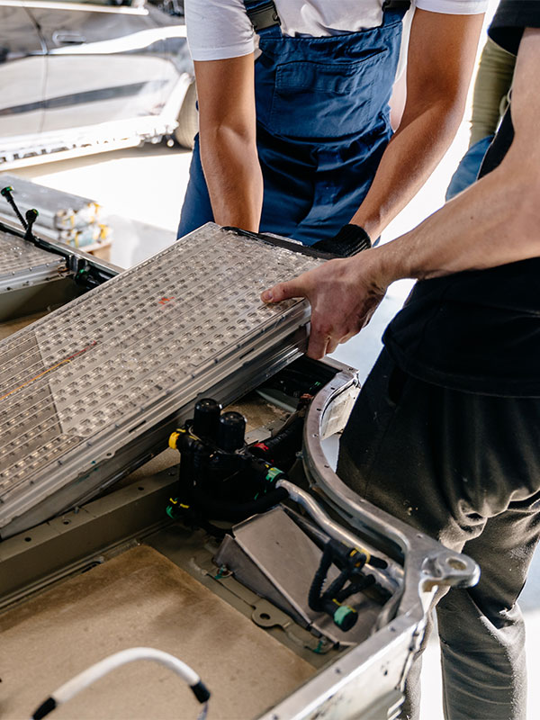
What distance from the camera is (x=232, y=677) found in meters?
0.73

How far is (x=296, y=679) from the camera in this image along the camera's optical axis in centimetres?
74

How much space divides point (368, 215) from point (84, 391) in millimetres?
831

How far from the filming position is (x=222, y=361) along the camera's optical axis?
1033 millimetres

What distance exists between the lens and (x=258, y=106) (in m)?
1.79

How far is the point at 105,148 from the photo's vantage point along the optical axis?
185 inches

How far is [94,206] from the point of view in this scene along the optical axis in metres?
3.19

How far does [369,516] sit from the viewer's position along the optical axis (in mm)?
839

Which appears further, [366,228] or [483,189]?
[366,228]

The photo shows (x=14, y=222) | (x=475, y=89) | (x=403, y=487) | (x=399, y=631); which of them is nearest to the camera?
(x=399, y=631)

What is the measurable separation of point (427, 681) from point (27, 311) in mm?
1325

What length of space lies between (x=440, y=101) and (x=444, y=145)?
10 centimetres

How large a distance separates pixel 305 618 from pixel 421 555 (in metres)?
0.15

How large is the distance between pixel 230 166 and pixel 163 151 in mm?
4251

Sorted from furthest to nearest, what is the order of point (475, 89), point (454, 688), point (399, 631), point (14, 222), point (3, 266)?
point (475, 89) > point (14, 222) > point (3, 266) > point (454, 688) > point (399, 631)

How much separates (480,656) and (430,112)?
1.17m

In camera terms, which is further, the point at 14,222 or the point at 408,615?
the point at 14,222

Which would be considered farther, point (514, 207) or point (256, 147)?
point (256, 147)

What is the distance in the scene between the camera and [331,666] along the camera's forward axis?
66 centimetres

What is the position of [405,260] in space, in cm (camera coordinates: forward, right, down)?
(97, 20, -14)

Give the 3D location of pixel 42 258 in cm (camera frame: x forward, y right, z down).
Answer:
(164, -55, -25)

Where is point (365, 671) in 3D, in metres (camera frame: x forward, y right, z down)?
(0.67, 0.09, 0.31)

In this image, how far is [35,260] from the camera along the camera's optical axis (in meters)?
1.63
